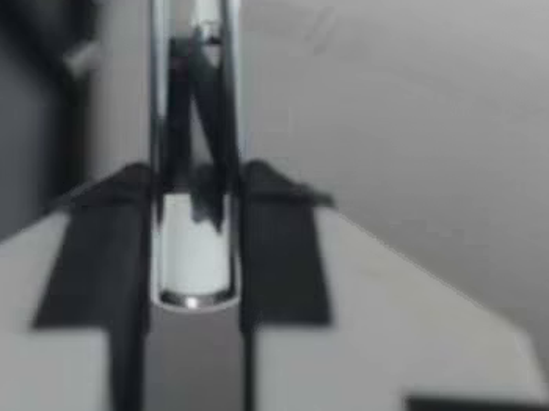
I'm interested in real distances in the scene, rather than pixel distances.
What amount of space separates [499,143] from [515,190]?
4.5 cm

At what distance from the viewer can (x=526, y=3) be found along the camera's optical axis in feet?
2.660

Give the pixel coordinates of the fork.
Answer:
[192,40]

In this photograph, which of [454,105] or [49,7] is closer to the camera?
[454,105]

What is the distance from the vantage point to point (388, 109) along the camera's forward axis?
77.8 cm

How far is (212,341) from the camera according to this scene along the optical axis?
2.372 feet

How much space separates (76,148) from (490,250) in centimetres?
32.7

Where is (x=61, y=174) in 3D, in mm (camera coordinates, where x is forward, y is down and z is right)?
(766, -24, -165)

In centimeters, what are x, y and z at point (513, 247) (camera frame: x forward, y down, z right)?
(67.2, 2.7, 15.6)

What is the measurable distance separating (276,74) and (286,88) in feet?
0.067

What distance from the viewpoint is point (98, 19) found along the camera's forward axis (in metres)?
0.935

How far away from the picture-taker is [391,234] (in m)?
0.703

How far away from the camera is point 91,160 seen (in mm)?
789

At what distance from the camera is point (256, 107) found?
815 millimetres

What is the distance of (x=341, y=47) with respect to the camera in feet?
2.736

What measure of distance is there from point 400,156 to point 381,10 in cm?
16.6
